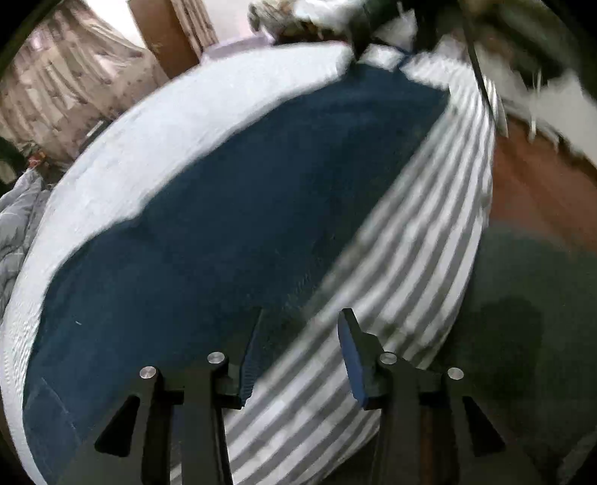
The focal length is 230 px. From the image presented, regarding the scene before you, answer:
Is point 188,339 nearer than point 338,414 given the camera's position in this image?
No

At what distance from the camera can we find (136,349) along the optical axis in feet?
0.46

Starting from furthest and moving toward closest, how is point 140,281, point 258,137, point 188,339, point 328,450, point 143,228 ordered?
point 258,137, point 143,228, point 140,281, point 188,339, point 328,450

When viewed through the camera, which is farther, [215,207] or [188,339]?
[215,207]

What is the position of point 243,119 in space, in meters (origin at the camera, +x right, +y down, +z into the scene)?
(-0.082, -0.185, 0.307)

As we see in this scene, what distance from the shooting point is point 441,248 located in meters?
0.16

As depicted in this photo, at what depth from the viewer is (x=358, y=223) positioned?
0.598 feet

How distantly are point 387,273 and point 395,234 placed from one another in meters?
0.04

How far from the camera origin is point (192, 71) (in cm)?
89.8

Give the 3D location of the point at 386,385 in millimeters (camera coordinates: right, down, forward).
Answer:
(30, 47, 63)

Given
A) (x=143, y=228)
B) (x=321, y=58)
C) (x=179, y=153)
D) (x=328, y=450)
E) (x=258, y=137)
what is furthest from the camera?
(x=321, y=58)

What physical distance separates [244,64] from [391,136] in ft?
2.35

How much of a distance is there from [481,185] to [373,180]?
0.13 meters

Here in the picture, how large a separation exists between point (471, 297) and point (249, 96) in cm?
45.0

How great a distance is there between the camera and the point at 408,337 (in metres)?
0.14

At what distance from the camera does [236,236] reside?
0.18m

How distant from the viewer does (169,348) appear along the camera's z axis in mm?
141

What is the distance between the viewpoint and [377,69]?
0.35 m

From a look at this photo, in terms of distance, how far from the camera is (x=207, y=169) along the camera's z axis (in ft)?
0.78

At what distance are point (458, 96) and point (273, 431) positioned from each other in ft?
1.76

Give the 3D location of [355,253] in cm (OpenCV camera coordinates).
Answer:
(4.3, 0.8, 17.1)

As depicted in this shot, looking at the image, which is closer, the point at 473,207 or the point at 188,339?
the point at 188,339

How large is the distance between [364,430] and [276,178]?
0.713 feet
